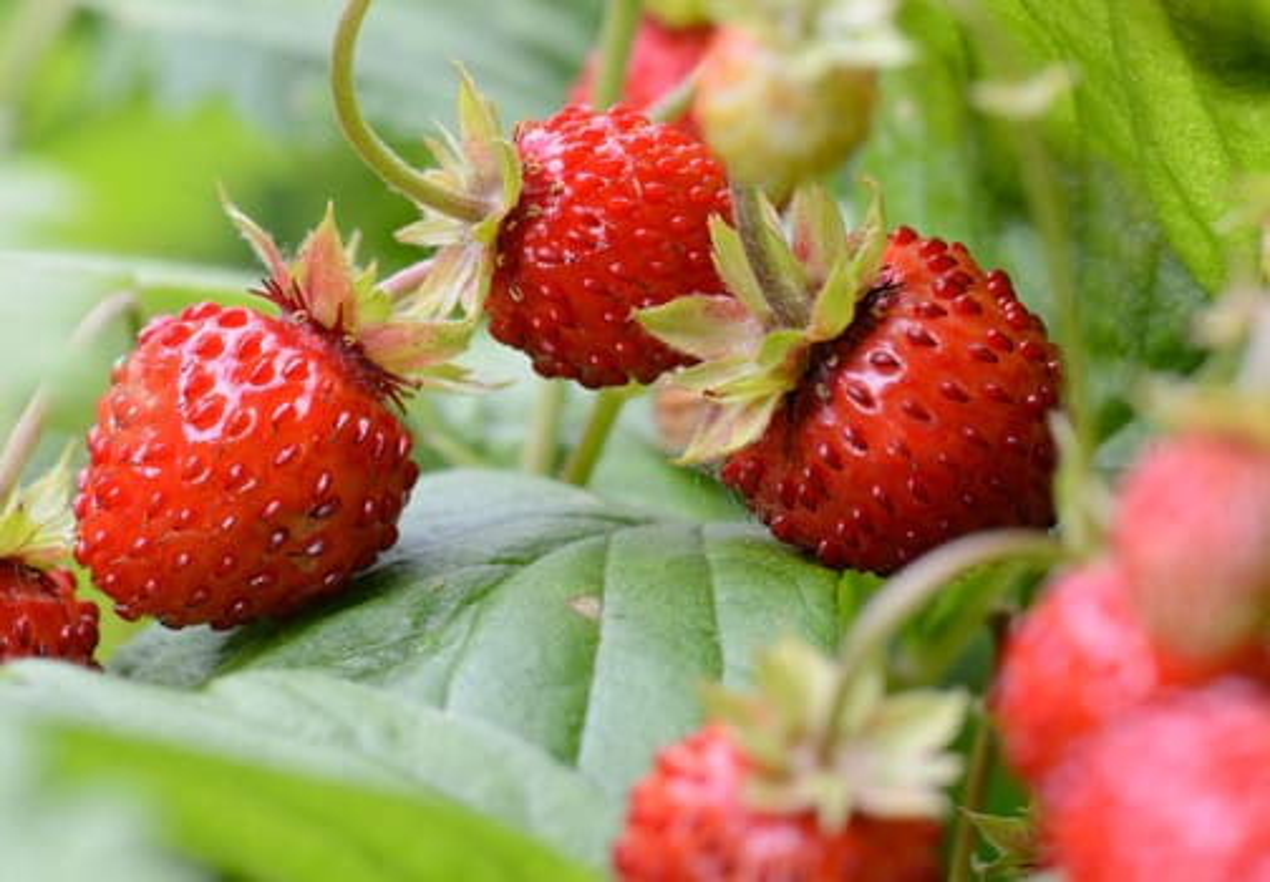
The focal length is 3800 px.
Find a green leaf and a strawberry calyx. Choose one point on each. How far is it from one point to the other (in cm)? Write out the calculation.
Green leaf: at (540, 618), depth ≈ 14.3 cm
Strawberry calyx: at (767, 308), depth ≈ 14.3 cm
Offset in the image plane ≈ 1.4 cm
Depth offset = 14.3 - 14.3 = 0.0 cm
Distance = sqrt(offset in the image plane^2 + depth offset^2) = sqrt(1.4^2 + 0.0^2) = 1.4 cm
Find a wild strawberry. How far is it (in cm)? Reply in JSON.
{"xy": [253, 447], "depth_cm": 14.8}
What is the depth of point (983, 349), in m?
0.146
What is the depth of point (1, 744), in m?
0.102
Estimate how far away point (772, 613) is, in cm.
14.1
